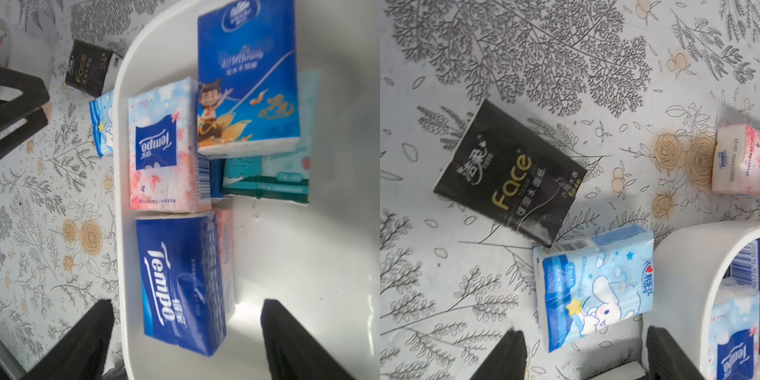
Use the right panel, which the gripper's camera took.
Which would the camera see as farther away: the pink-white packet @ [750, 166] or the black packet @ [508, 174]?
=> pink-white packet
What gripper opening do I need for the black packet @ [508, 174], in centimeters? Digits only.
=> 6.1
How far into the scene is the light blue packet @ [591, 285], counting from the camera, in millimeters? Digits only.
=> 143
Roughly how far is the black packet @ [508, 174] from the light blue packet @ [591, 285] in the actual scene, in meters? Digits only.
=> 0.072
